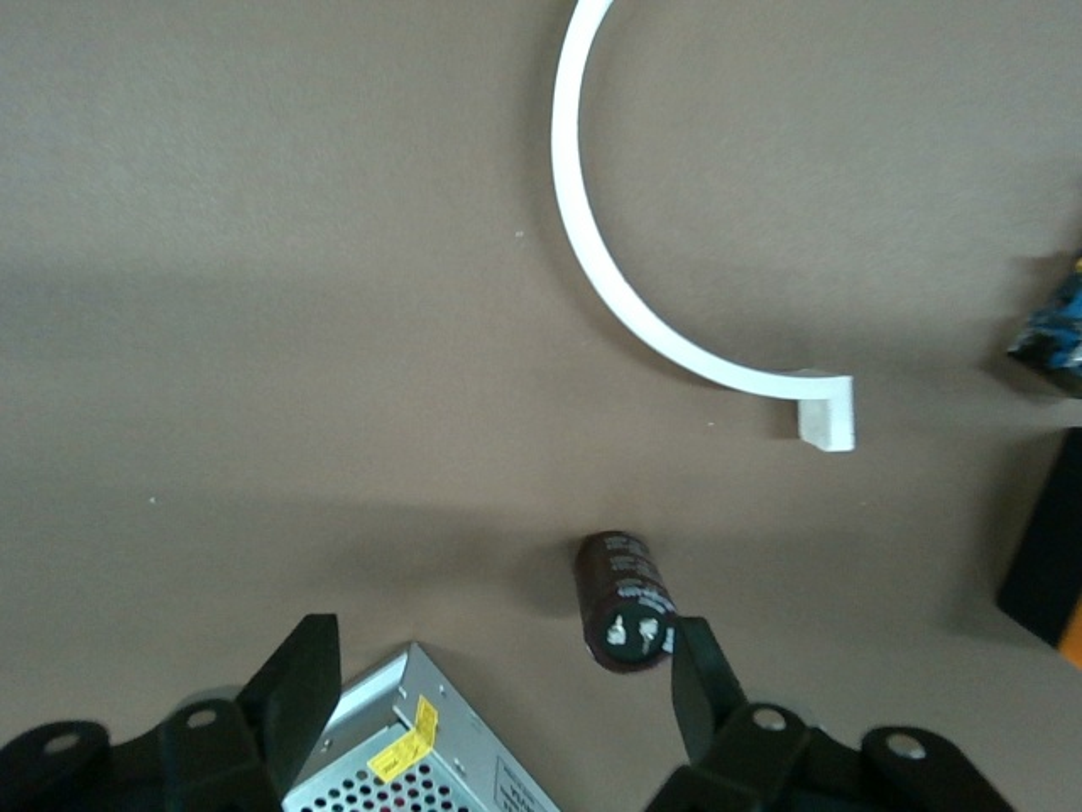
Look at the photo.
Side to side, the width of the capacitor is about 27 millimetres.
The photo places the capacitor at a depth of 197 millimetres.
